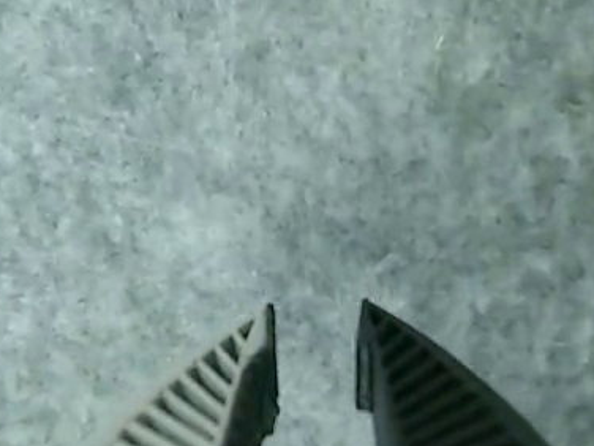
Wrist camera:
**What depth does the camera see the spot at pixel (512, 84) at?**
about 13.6 centimetres

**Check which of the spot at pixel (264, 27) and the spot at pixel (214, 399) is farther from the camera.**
the spot at pixel (264, 27)

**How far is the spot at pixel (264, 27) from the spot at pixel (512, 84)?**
about 5.0 centimetres

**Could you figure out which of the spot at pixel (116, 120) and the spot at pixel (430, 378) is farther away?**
the spot at pixel (116, 120)

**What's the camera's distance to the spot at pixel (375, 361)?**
about 11.3 centimetres

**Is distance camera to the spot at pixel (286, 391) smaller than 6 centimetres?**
no

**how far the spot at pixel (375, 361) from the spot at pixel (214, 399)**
about 2.6 centimetres

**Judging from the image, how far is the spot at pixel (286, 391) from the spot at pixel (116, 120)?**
about 6.4 centimetres

